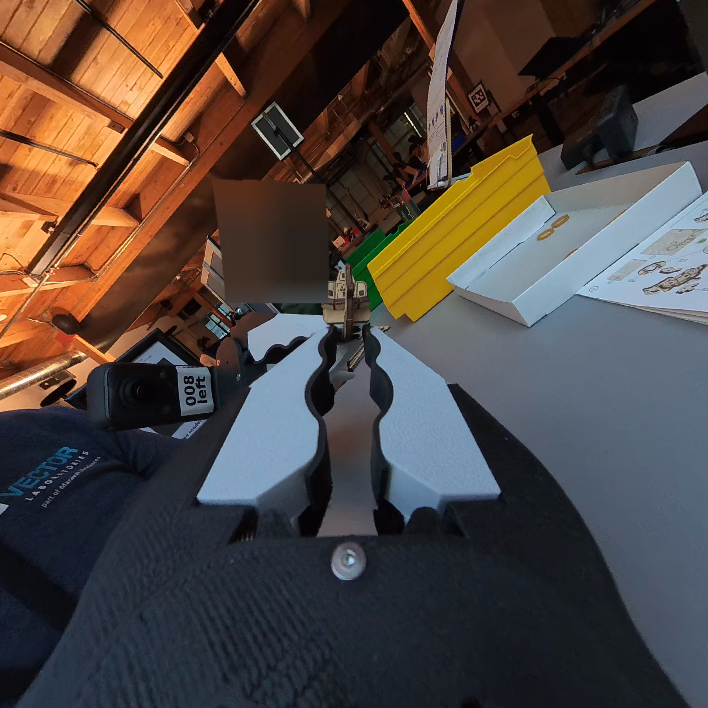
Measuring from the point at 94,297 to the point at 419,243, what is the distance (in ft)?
20.94

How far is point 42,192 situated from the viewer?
3267mm

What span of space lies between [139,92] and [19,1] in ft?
4.29

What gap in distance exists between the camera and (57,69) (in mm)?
2459

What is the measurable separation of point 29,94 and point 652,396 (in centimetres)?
424.2

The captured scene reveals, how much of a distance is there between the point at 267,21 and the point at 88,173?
2.96 meters

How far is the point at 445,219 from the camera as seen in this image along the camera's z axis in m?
0.43

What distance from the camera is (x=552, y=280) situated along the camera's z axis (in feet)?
0.87

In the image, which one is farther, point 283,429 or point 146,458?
point 146,458

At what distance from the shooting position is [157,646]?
4.1 cm

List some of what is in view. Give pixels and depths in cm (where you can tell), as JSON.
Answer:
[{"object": "model", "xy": [346, 298], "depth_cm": 12.5}, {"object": "yellow bin", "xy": [460, 245], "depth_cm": 44.6}, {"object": "white tray", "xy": [574, 245]}]

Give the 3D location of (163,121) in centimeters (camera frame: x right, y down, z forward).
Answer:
(-198.3, -242.0, 308.7)

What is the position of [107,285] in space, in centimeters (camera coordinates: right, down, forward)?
(-409.2, -112.9, 493.1)

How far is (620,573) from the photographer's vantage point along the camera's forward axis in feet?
0.41

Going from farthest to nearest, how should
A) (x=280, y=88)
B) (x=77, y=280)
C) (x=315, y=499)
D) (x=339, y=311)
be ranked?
(x=77, y=280) → (x=280, y=88) → (x=339, y=311) → (x=315, y=499)

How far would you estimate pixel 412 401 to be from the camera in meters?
0.09

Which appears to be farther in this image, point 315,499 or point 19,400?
point 19,400

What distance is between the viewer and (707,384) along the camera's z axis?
0.15m
